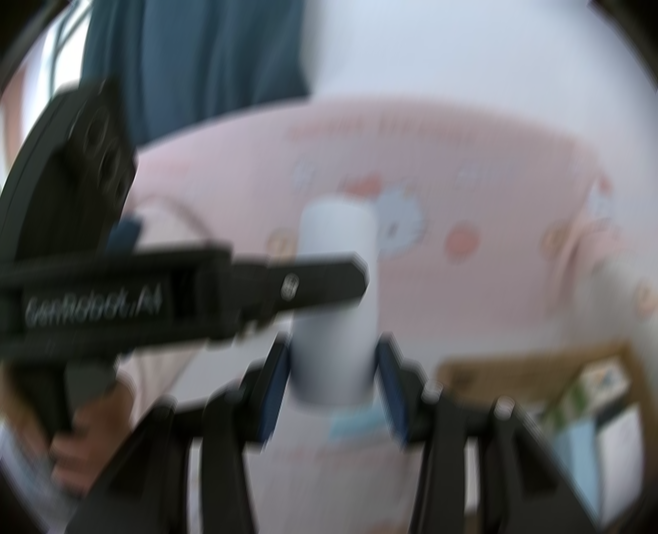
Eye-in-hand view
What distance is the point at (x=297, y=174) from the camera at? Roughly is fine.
Roughly 18 inches.
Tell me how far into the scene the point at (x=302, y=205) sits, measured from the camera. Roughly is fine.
Roughly 19 inches.
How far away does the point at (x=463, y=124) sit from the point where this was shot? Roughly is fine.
Roughly 14 inches.
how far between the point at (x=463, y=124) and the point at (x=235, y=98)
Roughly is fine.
Roughly 19 inches.
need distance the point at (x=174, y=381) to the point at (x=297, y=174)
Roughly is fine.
Roughly 19 inches.
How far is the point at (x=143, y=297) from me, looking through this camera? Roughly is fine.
Roughly 2 inches.
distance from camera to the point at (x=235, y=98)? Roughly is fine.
Roughly 18 inches.
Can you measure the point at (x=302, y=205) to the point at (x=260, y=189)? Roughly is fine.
Roughly 4 inches.
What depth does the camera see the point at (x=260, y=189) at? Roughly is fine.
Roughly 19 inches.
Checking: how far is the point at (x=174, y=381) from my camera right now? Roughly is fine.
Roughly 15 inches.
